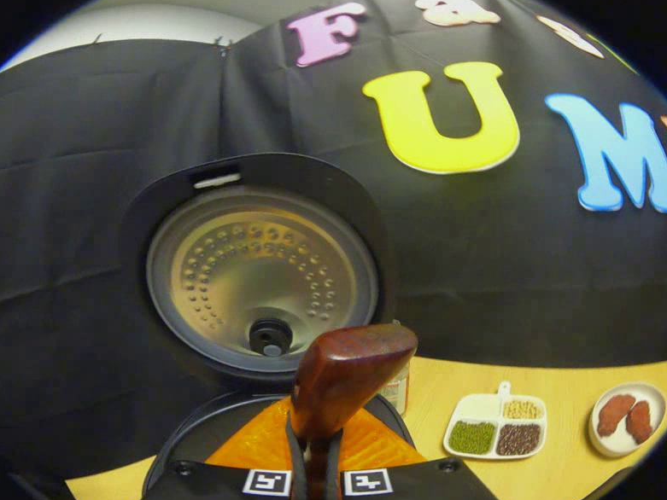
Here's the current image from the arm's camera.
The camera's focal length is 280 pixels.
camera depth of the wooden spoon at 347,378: 7.0 centimetres.
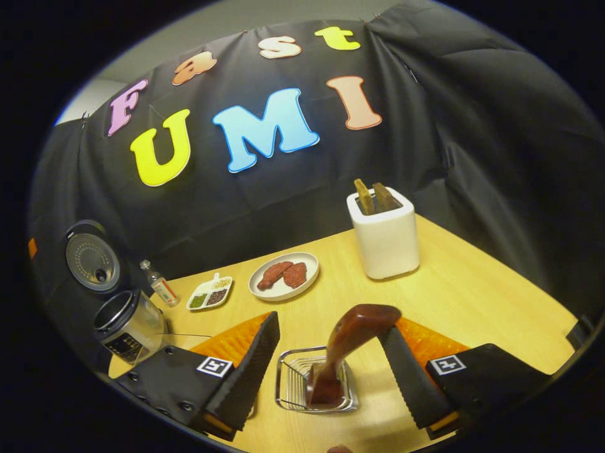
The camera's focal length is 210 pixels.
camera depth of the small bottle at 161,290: 52.8 centimetres.
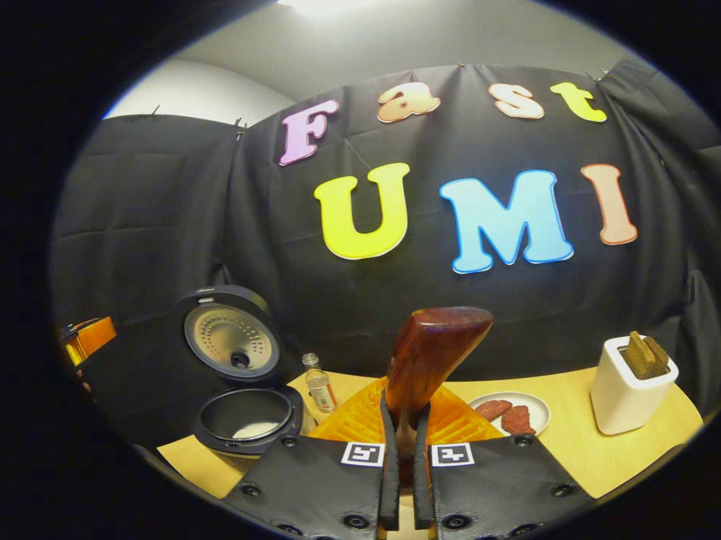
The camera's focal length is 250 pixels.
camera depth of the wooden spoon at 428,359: 7.7 centimetres.
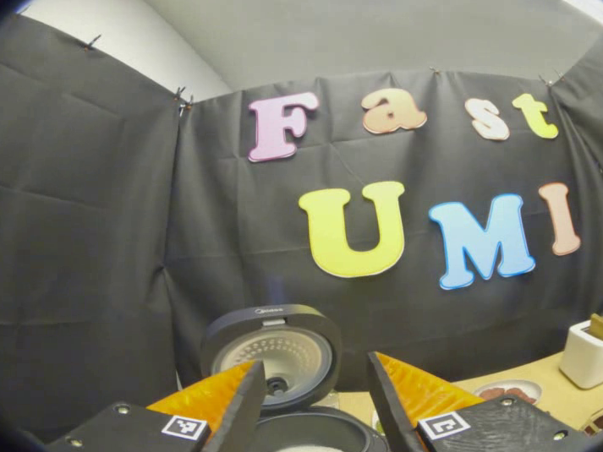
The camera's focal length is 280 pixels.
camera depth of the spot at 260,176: 97.5 centimetres.
